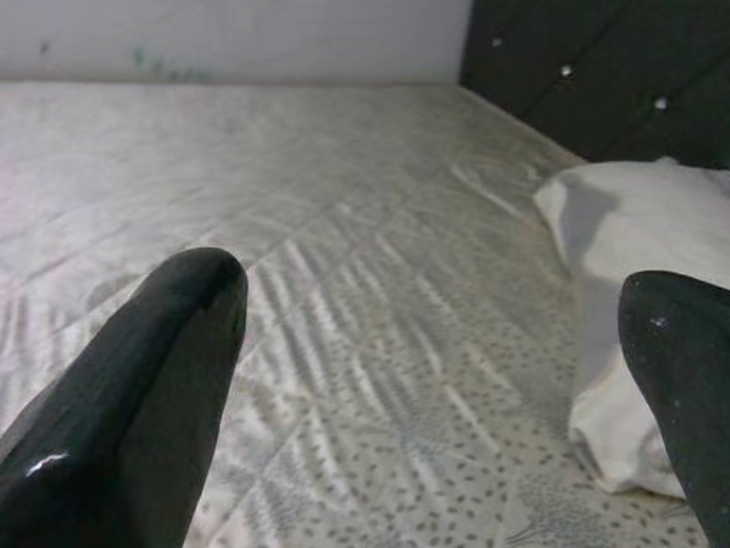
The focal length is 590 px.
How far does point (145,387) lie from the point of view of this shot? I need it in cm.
6.7 cm.
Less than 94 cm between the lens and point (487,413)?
Yes
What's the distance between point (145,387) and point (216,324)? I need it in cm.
approx 2.1 cm
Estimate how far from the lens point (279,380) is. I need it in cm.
Close to 59.8 cm.
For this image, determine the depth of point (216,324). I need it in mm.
About 88 mm from the camera.
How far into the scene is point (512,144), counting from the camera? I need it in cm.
Somewhere near 128.2 cm.
